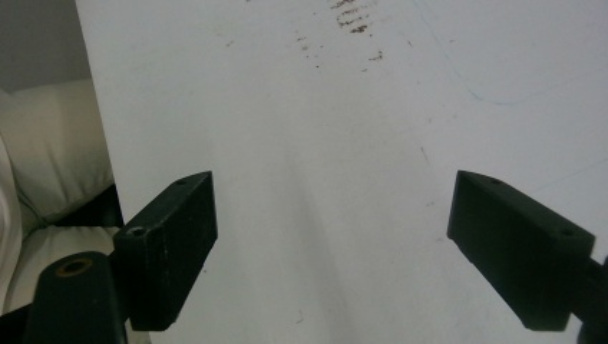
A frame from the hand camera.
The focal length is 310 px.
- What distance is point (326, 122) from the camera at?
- 0.256 m
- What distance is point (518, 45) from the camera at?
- 0.280 m
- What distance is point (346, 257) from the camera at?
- 0.227 m
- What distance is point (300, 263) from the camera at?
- 0.226 m
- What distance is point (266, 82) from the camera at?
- 0.267 m
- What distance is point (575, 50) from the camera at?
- 0.279 m
